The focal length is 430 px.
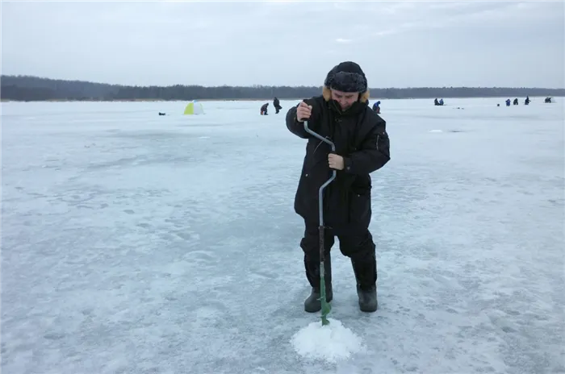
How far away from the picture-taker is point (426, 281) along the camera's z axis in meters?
3.44

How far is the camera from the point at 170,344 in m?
2.63

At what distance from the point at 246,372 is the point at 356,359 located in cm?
64

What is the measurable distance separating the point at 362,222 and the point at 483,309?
1105 mm

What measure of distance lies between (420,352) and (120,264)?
2669 mm

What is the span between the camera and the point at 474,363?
7.89ft

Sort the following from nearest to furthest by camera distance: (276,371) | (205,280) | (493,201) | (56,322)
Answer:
(276,371) < (56,322) < (205,280) < (493,201)

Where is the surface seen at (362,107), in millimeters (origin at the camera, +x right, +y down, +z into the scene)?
(488, -488, 2621)

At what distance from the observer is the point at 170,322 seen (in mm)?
2896

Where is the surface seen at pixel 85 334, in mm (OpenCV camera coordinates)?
(-1282, 962, 2771)

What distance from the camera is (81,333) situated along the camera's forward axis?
279cm

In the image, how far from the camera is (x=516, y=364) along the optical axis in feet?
7.84

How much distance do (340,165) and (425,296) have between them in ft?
4.58

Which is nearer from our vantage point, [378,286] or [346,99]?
[346,99]

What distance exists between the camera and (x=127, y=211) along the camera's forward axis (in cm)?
562

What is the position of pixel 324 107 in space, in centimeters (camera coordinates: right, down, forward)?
(27, -50, 271)

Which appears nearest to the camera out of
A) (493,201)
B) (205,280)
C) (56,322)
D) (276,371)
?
(276,371)

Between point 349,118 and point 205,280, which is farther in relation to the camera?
point 205,280

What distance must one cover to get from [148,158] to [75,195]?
3.97 metres

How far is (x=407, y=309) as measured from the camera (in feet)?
9.92

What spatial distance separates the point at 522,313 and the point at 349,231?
1342 mm

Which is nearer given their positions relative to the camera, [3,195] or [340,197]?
[340,197]

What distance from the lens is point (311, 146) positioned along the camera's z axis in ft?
9.07
